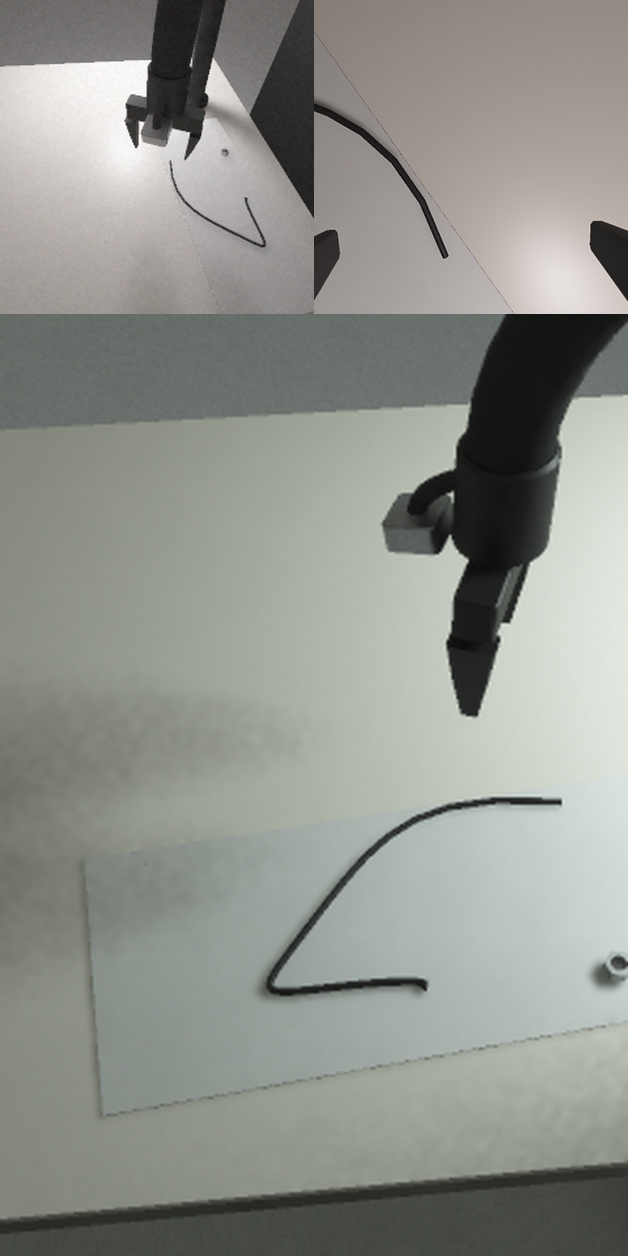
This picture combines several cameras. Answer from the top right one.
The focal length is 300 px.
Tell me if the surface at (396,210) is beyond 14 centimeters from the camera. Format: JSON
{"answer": true}
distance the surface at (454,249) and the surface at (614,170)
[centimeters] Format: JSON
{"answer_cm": 14.5}
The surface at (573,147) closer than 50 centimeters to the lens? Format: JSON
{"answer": true}
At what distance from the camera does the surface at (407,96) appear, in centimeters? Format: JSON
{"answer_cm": 22.4}
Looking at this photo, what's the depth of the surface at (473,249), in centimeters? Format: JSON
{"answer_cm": 25.7}
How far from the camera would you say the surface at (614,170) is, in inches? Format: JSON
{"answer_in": 9.7}
